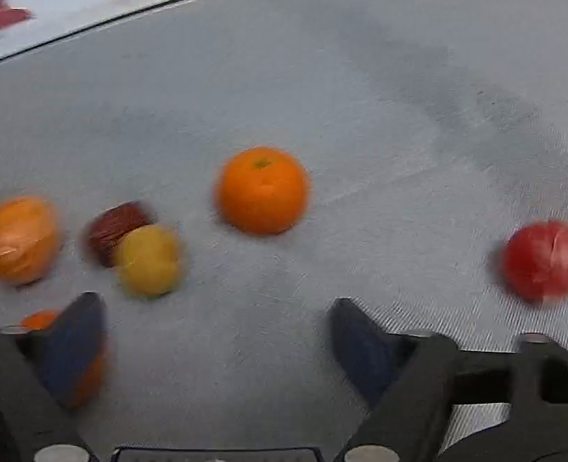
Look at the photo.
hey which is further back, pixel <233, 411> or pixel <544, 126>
Pixel <544, 126>
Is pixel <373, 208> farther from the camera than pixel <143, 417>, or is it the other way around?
Pixel <373, 208>
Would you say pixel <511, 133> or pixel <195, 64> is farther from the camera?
Pixel <195, 64>
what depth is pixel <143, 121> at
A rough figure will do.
Roughly 264 millimeters
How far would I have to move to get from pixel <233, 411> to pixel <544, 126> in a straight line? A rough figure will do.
Roughly 186 millimeters
